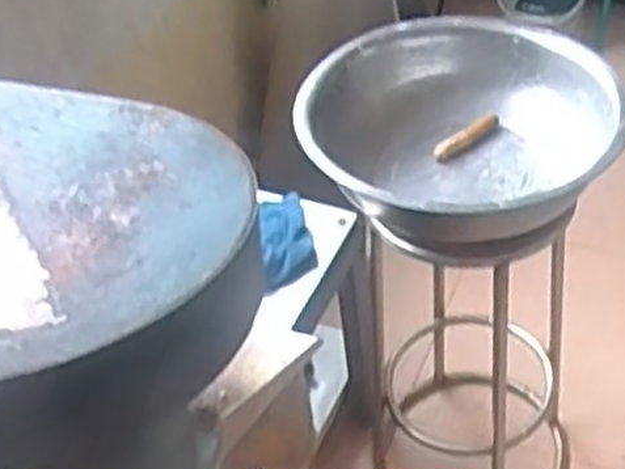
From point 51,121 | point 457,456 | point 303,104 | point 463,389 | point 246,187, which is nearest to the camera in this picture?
point 246,187

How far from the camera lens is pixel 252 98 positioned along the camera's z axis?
2163mm

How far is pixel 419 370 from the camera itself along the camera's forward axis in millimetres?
1876

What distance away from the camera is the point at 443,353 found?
1.85 metres

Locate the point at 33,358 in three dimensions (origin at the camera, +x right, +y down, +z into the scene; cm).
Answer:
(-14.0, 6.3, 50.2)

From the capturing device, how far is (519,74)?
1.35 m

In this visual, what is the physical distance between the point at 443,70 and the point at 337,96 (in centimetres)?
16.7

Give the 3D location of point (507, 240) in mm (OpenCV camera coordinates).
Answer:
(269, 9, 1245)

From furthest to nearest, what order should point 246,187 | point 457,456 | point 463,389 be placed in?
point 463,389 → point 457,456 → point 246,187

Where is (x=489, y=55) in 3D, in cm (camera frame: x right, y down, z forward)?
(26.6, -27.1, 135.5)

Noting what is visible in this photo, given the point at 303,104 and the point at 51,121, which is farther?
the point at 303,104

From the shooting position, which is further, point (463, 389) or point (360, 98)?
point (463, 389)

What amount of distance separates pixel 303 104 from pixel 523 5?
1.67 metres

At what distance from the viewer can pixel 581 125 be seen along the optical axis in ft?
4.21

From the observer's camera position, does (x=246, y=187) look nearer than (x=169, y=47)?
Yes

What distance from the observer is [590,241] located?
214.6 cm

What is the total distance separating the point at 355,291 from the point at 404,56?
442 millimetres

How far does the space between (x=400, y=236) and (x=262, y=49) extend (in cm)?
96.7

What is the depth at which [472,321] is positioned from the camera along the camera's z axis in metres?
1.77

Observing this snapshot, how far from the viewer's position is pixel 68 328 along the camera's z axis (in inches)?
20.31

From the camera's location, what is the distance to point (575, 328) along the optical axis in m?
1.94

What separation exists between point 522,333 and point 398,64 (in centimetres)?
52.6

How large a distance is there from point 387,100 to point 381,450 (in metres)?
0.68
